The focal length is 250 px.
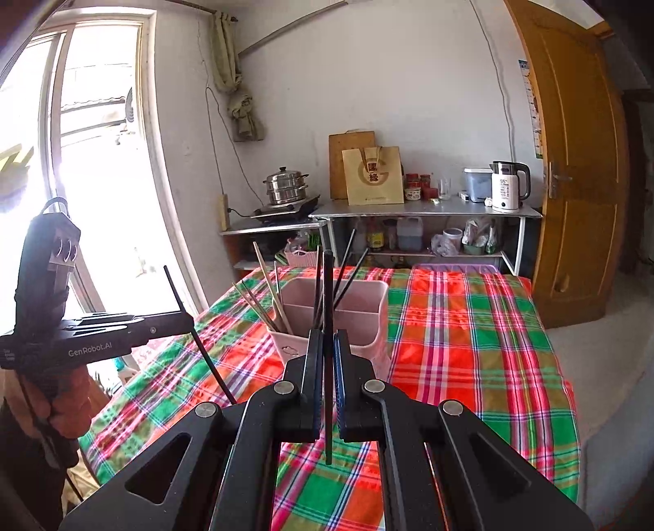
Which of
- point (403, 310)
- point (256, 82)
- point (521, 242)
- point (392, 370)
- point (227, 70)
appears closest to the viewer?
point (392, 370)

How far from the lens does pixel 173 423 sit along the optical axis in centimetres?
29.4

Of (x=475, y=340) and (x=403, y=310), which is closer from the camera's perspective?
(x=475, y=340)

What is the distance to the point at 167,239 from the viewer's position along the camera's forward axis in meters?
1.281

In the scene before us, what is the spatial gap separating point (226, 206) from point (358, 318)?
146.3 cm

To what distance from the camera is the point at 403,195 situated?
4.224ft

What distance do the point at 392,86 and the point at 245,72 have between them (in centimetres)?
111.3

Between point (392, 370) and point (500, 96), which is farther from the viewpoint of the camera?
point (500, 96)

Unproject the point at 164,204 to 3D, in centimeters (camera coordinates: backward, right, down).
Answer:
(-121.1, -93.5, -40.5)

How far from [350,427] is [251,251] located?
1.718 metres

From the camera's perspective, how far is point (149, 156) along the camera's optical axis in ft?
3.461

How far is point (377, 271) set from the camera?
2.132 ft

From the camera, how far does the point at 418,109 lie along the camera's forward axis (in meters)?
1.225

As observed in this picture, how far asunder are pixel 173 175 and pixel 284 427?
4.990 ft

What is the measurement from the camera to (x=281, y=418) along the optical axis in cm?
6.8

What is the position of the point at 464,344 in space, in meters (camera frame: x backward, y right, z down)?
(-0.368, 0.236, 0.118)

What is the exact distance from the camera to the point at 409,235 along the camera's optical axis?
4.831 ft

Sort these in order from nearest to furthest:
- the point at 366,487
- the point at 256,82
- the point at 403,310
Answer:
the point at 366,487 < the point at 403,310 < the point at 256,82

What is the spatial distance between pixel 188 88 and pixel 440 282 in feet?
5.613

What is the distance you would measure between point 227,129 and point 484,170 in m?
1.637

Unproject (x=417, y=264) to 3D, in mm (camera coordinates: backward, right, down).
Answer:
(-1527, 587, -65)

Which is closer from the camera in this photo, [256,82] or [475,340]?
[475,340]

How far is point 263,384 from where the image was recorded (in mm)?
367
